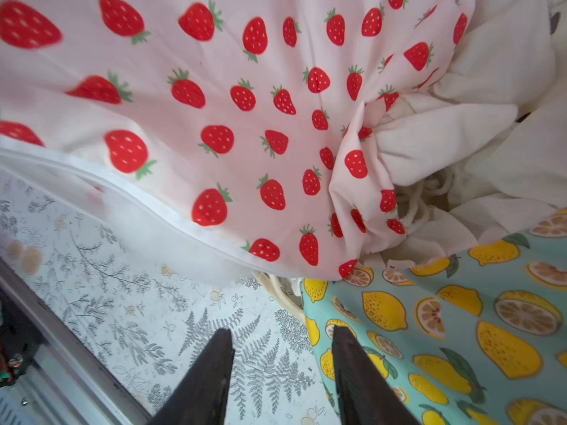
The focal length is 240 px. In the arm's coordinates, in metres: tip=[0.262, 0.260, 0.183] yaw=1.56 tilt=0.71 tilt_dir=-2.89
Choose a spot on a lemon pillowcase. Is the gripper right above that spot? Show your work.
Lemon pillowcase: pixel (496, 330)
Where the gripper would land: (303, 312)
Gap right in the picture ≈ 0.091 m
Gap up in the picture ≈ 0.004 m
Picture right, in the arm's axes = (cos(yaw), sin(yaw)) = (cos(1.56), sin(1.56)) = (0.011, 1.000)
Picture up, in the arm's axes = (-sin(yaw), cos(yaw)) = (-1.000, 0.011)
Move = gap right * picture right + gap up * picture up = 0.091 * (0.011, 1.000) + 0.004 * (-1.000, 0.011) = (-0.003, 0.091) m
New position = tip + move = (0.262, 0.260) + (-0.003, 0.091) = (0.259, 0.351) m
Length of the move = sqrt((-0.003)^2 + 0.091^2) = 0.091 m
Lined up (within 0.02 m)? 0.091 >= 0.02, so no
